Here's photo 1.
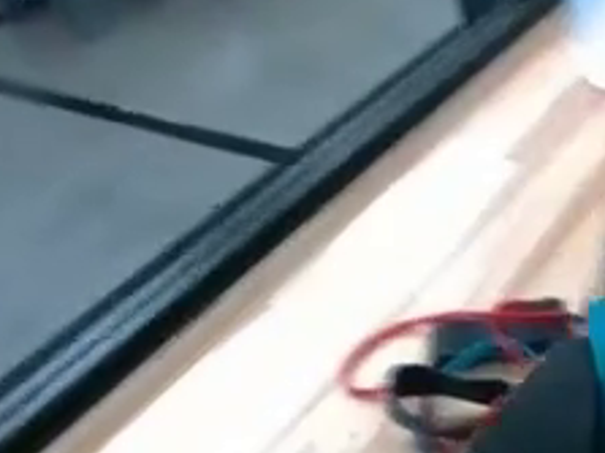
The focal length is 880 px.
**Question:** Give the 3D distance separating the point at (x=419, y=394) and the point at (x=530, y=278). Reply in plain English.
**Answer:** The 3D distance between the point at (x=419, y=394) and the point at (x=530, y=278) comes to 0.09m.

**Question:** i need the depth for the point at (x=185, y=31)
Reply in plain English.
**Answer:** Seen from the camera, the point at (x=185, y=31) lies at a depth of 3.30m.

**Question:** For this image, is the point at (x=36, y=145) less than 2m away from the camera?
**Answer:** no

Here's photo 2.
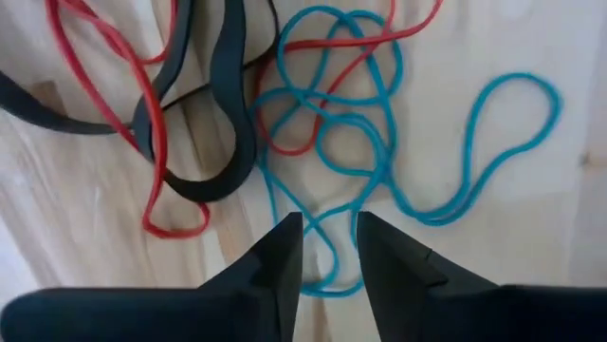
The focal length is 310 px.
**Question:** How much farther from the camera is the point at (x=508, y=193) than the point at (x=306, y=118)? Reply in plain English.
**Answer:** The point at (x=508, y=193) is more remote from the camera than the point at (x=306, y=118) by 0.02m.

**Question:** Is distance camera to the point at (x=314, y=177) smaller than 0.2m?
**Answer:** yes

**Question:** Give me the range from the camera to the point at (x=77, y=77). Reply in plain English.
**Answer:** The point at (x=77, y=77) lies at roughly 0.11m from the camera.

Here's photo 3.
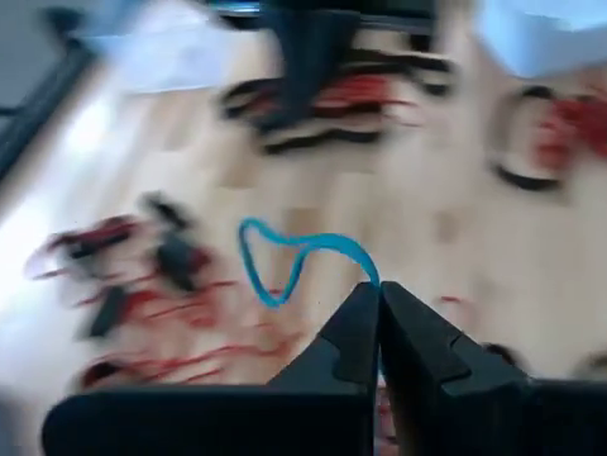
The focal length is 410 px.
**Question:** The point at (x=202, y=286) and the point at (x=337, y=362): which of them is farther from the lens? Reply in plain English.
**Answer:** Of the two, the point at (x=202, y=286) and the point at (x=337, y=362), the farther is the point at (x=202, y=286).

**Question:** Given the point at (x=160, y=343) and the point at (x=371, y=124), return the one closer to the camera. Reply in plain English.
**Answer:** In the depth comparison of the point at (x=160, y=343) and the point at (x=371, y=124), the closer one is the point at (x=160, y=343).

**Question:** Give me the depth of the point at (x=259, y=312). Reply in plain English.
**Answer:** The camera sees the point at (x=259, y=312) at a depth of 0.35m.

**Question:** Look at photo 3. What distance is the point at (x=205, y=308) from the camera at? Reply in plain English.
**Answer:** The point at (x=205, y=308) is at a depth of 0.35m.

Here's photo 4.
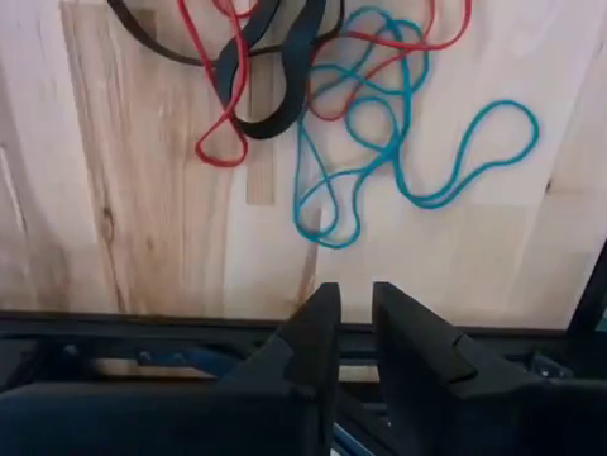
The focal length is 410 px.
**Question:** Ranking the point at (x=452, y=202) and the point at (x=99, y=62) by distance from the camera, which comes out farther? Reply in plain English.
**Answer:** Checking the point at (x=452, y=202) against the point at (x=99, y=62), the farther from the camera turns out to be the point at (x=452, y=202).

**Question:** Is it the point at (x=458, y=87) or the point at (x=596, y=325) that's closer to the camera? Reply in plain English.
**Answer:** For the point at (x=458, y=87) versus the point at (x=596, y=325), closer to the camera is the point at (x=458, y=87).

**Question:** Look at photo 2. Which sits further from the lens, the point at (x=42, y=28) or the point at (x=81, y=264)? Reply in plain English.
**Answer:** Between the point at (x=81, y=264) and the point at (x=42, y=28), the object deeper in the scene is the point at (x=81, y=264).

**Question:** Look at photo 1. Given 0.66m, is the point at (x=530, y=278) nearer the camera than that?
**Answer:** yes

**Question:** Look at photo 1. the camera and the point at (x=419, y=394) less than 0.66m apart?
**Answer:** yes

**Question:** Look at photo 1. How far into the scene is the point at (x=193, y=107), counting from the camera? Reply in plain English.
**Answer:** From where the picture was taken, the point at (x=193, y=107) is about 2.77m away.

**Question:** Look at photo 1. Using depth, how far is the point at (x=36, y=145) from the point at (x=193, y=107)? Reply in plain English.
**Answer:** The 3D distance between the point at (x=36, y=145) and the point at (x=193, y=107) comes to 0.47m.

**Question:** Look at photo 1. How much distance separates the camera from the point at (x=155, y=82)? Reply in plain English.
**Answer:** The point at (x=155, y=82) has a depth from the camera of 2.98m.

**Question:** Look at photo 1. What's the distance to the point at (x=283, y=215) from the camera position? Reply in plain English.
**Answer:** The distance from the camera to the point at (x=283, y=215) is 0.48m.

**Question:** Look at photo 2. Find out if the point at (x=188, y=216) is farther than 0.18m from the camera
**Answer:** no

